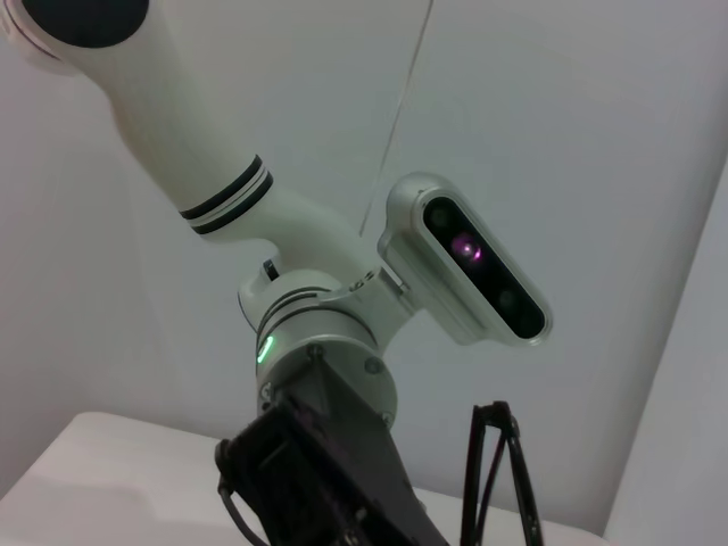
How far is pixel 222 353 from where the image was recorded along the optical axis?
2.226 ft

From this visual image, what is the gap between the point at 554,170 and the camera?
0.696 meters

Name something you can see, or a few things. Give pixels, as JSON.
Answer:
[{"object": "black glasses", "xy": [472, 466]}]

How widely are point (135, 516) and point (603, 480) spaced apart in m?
0.530

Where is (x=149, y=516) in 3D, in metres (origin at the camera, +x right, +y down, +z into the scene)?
(-0.169, 0.184, 0.528)

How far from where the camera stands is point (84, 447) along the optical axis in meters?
0.606

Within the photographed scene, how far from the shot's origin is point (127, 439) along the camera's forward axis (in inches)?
25.71

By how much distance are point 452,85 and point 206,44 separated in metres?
0.228

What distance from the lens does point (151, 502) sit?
55.1cm

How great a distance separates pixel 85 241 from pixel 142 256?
0.165 feet

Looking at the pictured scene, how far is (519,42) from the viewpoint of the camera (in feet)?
2.151

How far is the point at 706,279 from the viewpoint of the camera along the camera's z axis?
28.02 inches

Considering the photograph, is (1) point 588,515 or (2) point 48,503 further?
(1) point 588,515

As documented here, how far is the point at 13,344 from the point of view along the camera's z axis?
63.7cm

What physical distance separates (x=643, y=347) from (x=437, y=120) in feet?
1.140

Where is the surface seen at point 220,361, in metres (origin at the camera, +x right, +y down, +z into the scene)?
(-0.149, 0.085, 0.680)

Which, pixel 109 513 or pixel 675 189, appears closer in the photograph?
pixel 109 513
